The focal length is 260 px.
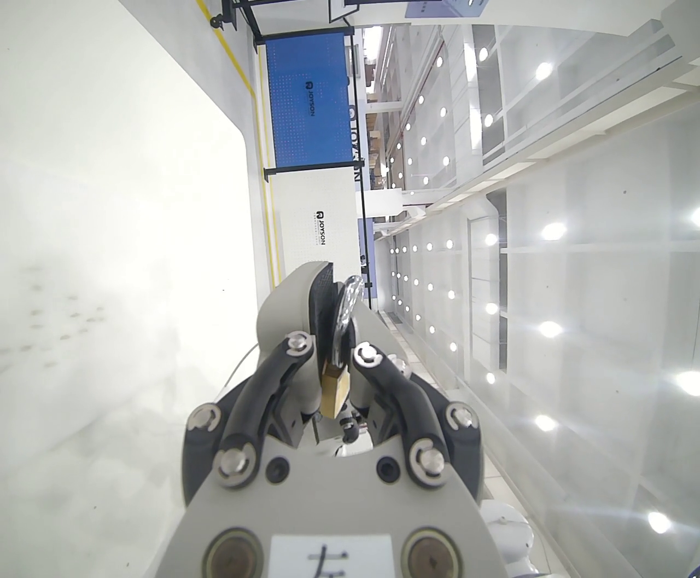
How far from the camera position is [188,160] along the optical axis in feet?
1.192

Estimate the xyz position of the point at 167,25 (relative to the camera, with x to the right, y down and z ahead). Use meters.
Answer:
(-0.898, -1.370, 1.224)

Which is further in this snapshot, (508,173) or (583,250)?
(508,173)

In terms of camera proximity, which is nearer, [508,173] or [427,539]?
[427,539]

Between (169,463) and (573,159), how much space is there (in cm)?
485.1

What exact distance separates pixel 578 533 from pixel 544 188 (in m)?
4.985

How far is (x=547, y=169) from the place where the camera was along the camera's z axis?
3.602 metres

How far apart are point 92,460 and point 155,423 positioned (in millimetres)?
83

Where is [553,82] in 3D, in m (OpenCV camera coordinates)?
(2.821, -2.747, 3.168)

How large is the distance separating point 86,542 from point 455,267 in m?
6.151

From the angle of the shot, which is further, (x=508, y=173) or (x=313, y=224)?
(x=508, y=173)

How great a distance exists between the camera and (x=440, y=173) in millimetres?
5499

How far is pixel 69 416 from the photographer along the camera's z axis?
18.9 centimetres

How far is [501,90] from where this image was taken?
391.3 centimetres

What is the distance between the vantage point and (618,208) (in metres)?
2.860

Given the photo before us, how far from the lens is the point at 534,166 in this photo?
379.2cm

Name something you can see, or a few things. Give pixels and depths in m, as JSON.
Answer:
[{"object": "black links", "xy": [262, 382], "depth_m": 0.079}, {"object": "blue panel", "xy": [309, 105], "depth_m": 2.580}, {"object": "white cabinet", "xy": [322, 231], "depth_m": 2.784}]

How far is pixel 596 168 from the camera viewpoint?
9.937 ft
